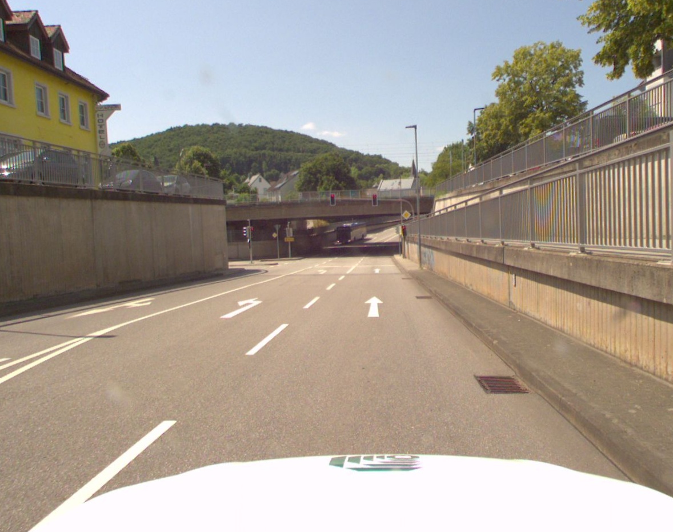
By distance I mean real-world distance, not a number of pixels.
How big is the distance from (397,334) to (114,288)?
14052 mm

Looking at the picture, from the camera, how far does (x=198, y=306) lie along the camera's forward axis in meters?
14.7

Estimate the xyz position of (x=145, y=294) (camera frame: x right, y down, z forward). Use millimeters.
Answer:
(-6379, 916, 19155)

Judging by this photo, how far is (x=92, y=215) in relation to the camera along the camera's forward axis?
19.7m

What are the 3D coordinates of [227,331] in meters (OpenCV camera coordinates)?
(-1.93, 1.16, 10.21)

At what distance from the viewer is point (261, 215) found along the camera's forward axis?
67.0m

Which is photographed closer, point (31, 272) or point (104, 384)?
point (104, 384)

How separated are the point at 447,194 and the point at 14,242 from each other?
38034 millimetres

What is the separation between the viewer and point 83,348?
8.62 m

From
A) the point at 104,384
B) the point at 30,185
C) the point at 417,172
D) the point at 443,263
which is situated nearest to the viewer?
the point at 104,384

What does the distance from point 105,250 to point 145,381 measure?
1567 cm

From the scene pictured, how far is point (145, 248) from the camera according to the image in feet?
78.7

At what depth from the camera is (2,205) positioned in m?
15.2

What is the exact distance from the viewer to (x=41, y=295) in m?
16.8

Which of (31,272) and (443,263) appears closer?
(31,272)

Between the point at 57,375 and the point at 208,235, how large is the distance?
2639 centimetres

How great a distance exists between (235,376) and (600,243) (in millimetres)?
4763

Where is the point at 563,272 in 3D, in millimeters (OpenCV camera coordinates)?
(3227, 83, 7646)

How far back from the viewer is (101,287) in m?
20.3

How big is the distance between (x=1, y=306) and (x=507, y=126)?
967 inches

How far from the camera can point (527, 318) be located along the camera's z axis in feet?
31.6

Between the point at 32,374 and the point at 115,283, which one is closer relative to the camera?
the point at 32,374

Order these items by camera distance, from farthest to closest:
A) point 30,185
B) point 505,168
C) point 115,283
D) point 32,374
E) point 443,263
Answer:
point 505,168, point 443,263, point 115,283, point 30,185, point 32,374
